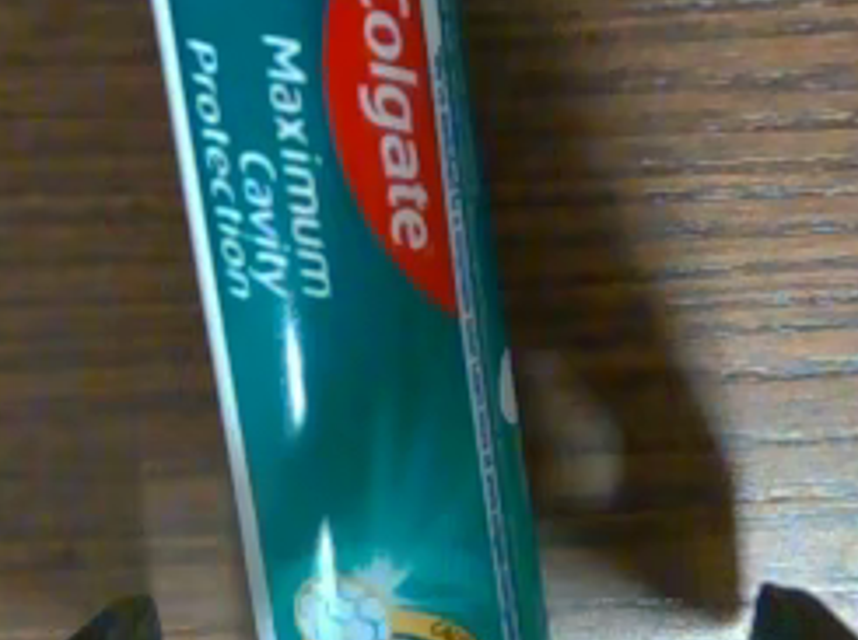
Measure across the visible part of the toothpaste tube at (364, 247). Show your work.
Real size: about 2.0 cm
Edge pixels: (197, 270), (488, 231)
Size in the image = sqrt((488 - 197)^2 + (270 - 231)^2) = 294 px
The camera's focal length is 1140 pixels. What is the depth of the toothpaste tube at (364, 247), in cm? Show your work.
Depth = focal length * real size / size in the image = 1140 * 2.0 / 294 = 7.8 cm
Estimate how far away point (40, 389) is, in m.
0.10
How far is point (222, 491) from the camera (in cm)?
10.2
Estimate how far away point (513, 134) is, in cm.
9.6
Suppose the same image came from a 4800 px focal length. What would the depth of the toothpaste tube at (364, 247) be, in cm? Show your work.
Depth = focal length * real size / size in the image = 4800 * 2.0 / 294 = 32.7 cm
